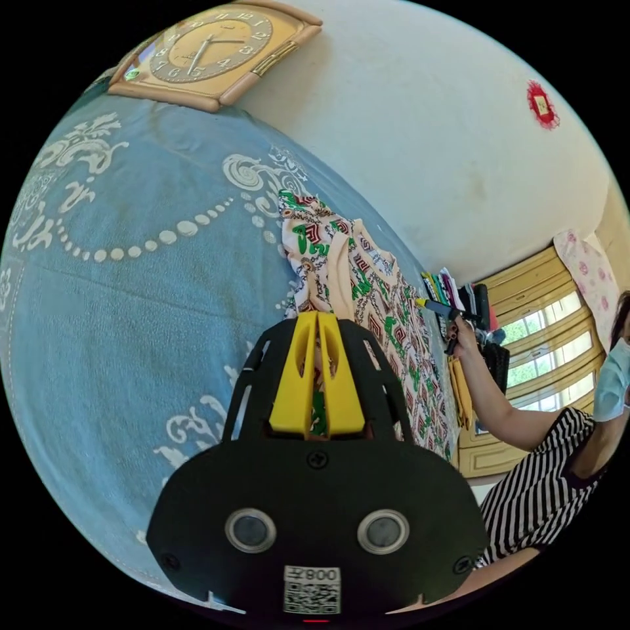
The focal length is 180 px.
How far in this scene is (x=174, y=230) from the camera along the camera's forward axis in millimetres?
129

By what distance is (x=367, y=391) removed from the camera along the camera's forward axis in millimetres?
73

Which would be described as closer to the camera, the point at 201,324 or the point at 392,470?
the point at 392,470

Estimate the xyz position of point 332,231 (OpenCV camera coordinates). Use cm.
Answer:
(2.5, -14.7, 28.6)

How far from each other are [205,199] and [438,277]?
3.685 ft

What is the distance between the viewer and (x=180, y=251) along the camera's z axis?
0.130 meters

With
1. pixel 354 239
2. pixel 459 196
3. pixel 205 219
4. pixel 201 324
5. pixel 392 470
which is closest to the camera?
pixel 392 470

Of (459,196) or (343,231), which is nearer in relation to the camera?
(343,231)

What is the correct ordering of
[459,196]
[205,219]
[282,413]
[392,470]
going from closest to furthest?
[392,470], [282,413], [205,219], [459,196]

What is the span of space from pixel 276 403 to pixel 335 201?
46.4cm

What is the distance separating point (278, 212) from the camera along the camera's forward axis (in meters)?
0.241

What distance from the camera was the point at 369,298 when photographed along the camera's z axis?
0.345 meters

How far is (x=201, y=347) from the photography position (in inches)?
4.90

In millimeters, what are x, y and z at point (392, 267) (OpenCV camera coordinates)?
(230, -160, 522)

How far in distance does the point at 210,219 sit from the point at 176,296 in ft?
0.318

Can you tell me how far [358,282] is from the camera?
0.336m

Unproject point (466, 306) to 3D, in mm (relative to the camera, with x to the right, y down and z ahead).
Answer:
(1122, -98, 1109)

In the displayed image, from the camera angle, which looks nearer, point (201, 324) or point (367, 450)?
point (367, 450)

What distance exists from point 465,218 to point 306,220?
103.2 cm

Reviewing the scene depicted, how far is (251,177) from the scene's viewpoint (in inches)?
8.75

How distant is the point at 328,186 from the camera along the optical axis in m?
0.406

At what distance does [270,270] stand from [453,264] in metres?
1.481

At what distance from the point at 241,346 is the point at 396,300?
0.421 m
